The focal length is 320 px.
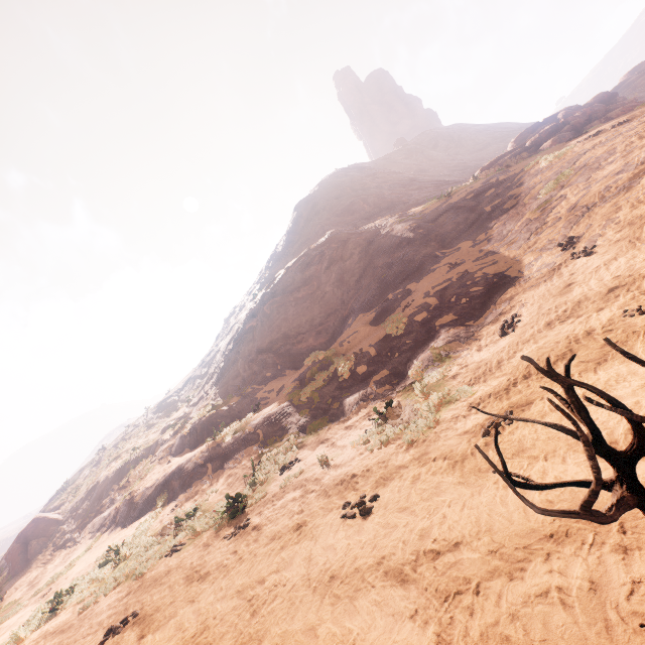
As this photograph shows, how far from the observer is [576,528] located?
309 cm

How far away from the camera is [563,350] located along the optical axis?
6367 mm

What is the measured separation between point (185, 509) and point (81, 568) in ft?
22.5

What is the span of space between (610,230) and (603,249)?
797 millimetres

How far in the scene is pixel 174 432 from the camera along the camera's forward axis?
2350 cm

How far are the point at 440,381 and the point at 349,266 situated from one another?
13656 mm

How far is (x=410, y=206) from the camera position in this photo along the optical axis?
93.1 ft

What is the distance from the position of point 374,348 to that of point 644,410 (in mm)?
9226

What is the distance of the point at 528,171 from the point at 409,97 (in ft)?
262

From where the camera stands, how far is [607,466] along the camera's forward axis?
3584mm

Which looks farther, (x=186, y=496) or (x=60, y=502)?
(x=60, y=502)

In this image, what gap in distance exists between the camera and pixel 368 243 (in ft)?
70.9

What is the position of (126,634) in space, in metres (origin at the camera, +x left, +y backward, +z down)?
(3.91, -6.43, 6.21)

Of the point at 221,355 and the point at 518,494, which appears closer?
the point at 518,494

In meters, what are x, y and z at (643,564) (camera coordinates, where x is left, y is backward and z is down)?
(-2.49, -2.50, 1.88)

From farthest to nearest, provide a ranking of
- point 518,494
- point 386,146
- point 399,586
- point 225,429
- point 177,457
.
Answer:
point 386,146 > point 177,457 > point 225,429 > point 399,586 > point 518,494

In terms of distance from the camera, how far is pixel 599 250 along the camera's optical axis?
325 inches

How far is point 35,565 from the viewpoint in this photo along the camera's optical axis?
71.2ft

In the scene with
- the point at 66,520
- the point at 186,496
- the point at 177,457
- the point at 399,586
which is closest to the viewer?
the point at 399,586

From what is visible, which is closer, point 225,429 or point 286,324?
point 225,429

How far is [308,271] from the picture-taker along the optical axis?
23375mm

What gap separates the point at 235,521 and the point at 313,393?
5.79 metres

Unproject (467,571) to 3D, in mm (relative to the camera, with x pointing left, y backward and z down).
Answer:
(-1511, -3369, 2606)
